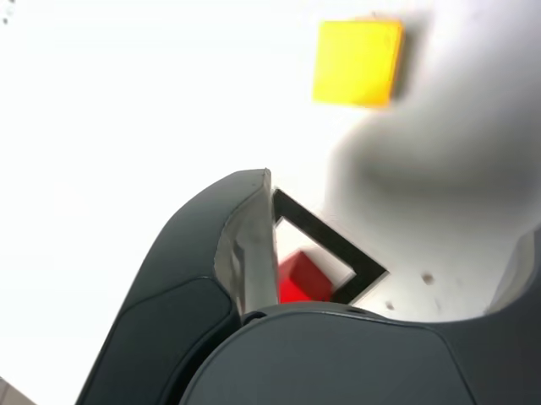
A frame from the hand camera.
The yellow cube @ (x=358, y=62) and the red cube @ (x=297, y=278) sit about 5.7 inches from each other.
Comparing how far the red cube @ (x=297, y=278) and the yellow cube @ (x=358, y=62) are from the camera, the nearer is the yellow cube.
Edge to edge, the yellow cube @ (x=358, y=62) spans 1.6 inches.
